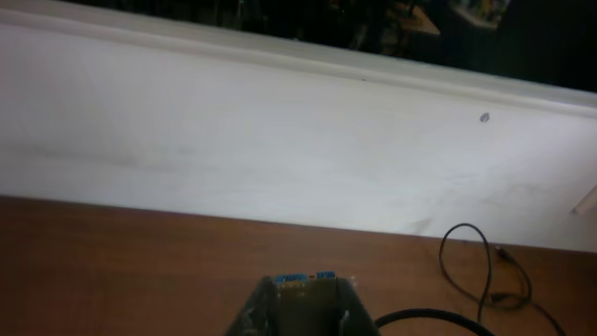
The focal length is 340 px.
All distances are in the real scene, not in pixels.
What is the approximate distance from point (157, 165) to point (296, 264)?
13.30 inches

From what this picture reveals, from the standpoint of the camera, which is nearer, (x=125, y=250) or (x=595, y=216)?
(x=125, y=250)

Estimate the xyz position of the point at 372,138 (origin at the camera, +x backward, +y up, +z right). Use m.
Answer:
(-0.630, 0.054, 0.140)

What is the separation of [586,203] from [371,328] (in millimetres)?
927

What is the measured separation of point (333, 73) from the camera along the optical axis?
0.548 metres

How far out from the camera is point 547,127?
0.616m

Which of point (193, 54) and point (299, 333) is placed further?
point (193, 54)

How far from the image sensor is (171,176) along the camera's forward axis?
0.682 meters

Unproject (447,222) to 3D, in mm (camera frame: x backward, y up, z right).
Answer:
(-779, -128, 352)

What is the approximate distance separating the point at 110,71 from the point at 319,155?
0.378 m

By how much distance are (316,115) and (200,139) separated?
0.218 metres

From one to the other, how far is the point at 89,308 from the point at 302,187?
42.4 cm

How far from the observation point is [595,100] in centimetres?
60.7

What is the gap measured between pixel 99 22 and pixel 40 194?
410 mm

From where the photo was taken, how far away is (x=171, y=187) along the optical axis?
2.303 feet

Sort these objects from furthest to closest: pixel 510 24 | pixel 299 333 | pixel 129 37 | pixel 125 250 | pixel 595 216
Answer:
pixel 595 216, pixel 125 250, pixel 510 24, pixel 129 37, pixel 299 333

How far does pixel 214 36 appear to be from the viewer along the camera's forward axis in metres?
0.528

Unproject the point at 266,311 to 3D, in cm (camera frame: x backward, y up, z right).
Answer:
(-7.2, -3.1, -0.7)

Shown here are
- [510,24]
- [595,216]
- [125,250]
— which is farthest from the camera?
[595,216]

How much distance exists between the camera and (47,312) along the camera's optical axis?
0.542 m

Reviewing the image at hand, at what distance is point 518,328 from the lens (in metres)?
0.651

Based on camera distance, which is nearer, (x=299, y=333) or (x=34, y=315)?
(x=299, y=333)

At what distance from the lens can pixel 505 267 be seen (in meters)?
0.771
